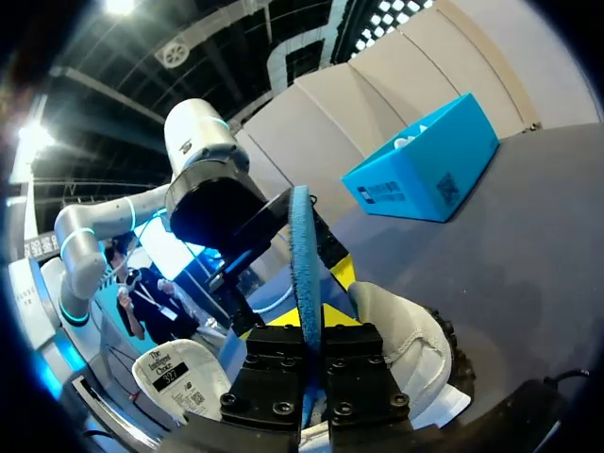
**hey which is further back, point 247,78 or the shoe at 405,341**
point 247,78

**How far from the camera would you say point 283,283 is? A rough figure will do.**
67 cm

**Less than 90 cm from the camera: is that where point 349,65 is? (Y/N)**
N

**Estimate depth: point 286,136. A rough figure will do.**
167 cm

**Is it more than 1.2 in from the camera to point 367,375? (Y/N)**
Y

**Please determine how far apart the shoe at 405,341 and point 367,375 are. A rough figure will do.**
3 cm

